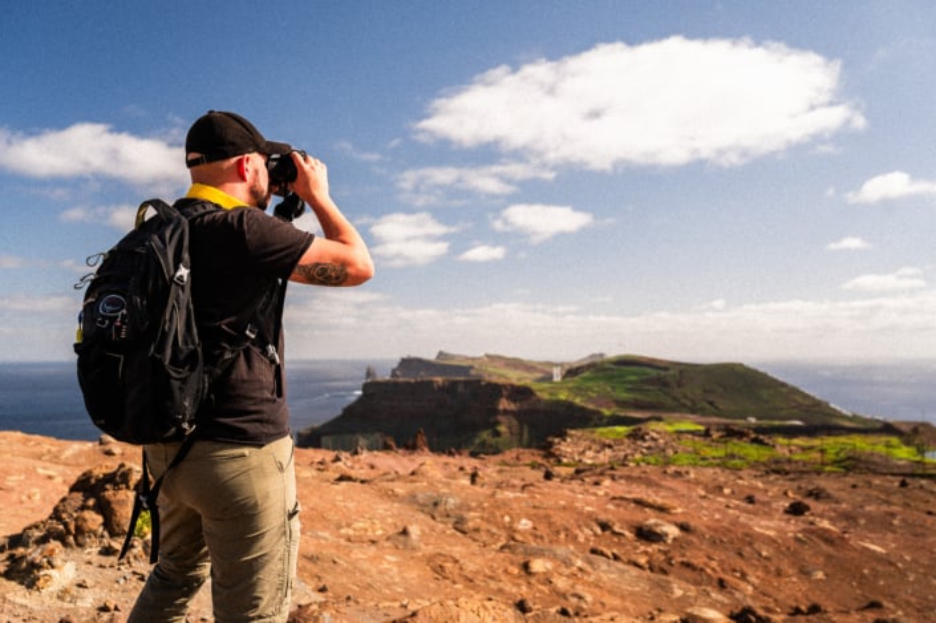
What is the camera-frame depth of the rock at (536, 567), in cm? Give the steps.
Edge pixels: (523, 567), (552, 565)
True span across the view: about 35.0 cm
Span in the image = sqrt((552 - 523)^2 + (567 - 565)^2) = 29 px
Focal length: about 540 px
Depth = focal length * true span / span in the image = 540 * 35.0 / 29 = 651.7 cm
